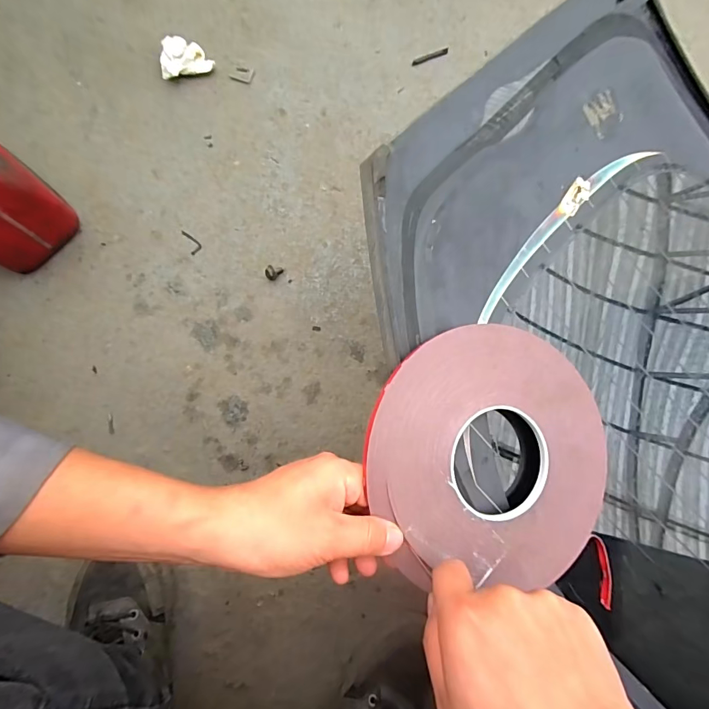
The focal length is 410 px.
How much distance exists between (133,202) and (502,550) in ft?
1.905

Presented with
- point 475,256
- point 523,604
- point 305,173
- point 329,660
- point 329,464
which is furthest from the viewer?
point 305,173

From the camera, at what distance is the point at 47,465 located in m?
0.204

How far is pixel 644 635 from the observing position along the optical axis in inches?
12.79

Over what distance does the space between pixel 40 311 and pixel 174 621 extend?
1.356 ft

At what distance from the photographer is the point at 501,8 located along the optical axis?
2.096ft

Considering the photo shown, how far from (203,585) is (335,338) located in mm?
342

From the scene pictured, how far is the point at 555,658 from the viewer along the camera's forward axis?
0.186 metres

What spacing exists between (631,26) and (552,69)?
0.288 feet

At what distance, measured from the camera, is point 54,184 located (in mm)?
531

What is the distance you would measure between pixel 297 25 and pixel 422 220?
20.48 inches

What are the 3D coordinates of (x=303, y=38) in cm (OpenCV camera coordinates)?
(-7.5, -46.9, 61.0)

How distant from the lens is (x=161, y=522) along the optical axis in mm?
213

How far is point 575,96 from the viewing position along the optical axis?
0.327m

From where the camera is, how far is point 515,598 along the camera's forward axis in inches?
8.18

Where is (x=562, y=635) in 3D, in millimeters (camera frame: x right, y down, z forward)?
(99, 133, 195)

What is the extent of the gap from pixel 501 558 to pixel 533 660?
0.106 metres

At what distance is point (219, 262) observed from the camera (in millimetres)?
550

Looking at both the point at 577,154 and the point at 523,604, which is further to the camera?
the point at 577,154

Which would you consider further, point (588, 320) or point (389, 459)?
point (588, 320)

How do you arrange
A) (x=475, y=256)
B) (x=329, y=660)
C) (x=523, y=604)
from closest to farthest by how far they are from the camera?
(x=523, y=604)
(x=475, y=256)
(x=329, y=660)

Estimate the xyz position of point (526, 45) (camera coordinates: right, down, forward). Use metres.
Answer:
(0.129, -0.233, 0.309)

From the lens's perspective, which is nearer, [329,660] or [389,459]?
[389,459]
